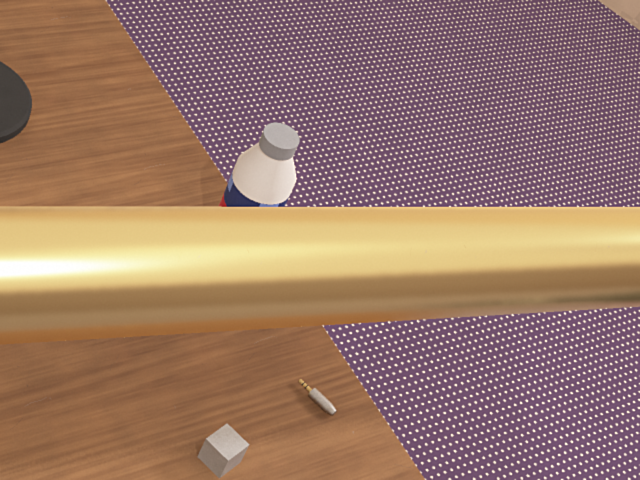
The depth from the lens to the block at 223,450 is 101 cm.
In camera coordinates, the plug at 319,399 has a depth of 109 cm.
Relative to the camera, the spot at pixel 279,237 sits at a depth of 56 cm.
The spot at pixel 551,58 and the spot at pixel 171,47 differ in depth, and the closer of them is the spot at pixel 171,47.
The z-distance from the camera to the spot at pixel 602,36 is 329 cm.
